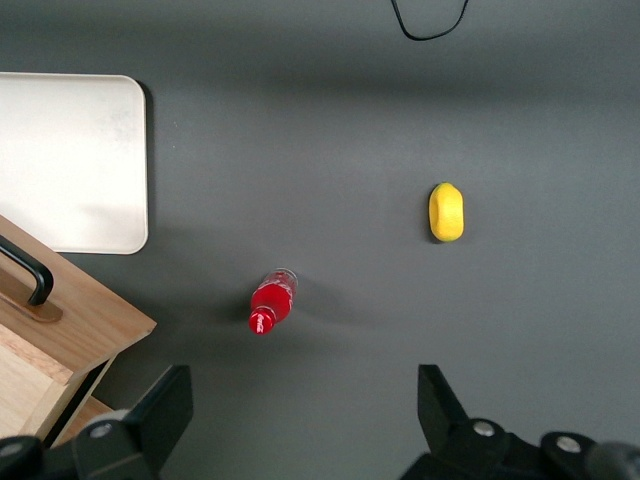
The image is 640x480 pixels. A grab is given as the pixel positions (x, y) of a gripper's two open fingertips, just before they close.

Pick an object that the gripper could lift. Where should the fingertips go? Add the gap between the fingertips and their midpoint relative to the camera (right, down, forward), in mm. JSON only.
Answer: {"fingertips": [[234, 323], [297, 312]], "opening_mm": 76, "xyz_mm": [-69, 91, 452]}

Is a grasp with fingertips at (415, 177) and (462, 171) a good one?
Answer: No

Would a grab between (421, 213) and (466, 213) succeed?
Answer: Yes

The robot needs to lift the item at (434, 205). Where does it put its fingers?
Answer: [[423, 212], [463, 211]]

